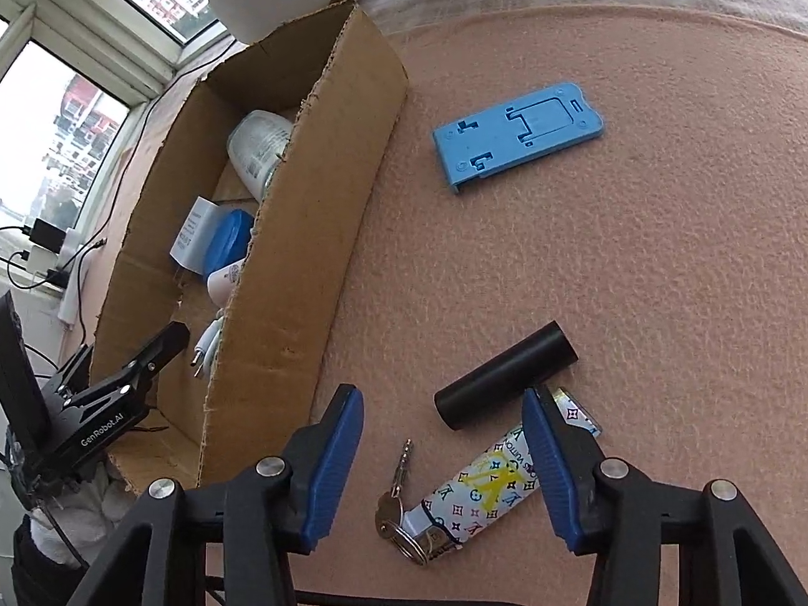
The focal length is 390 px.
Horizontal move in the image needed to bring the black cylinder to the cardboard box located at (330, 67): left.
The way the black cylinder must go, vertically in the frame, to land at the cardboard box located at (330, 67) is up.
